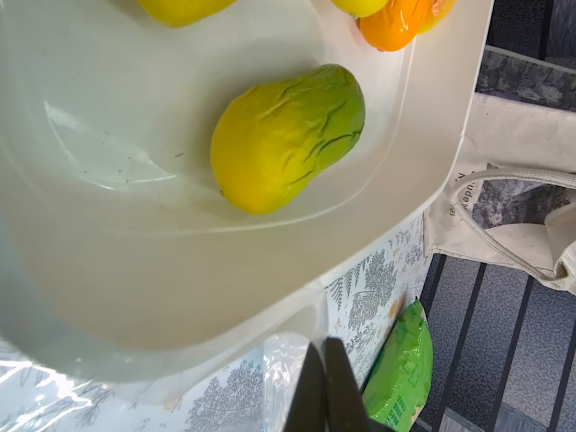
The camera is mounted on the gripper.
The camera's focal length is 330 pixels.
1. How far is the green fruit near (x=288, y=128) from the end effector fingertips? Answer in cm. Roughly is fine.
9
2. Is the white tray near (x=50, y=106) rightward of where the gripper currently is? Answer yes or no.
no
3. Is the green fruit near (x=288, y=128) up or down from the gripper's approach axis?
up
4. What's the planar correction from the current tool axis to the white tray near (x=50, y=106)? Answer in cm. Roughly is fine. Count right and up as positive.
(-10, 5)
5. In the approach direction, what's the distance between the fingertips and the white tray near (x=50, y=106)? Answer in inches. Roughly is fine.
2
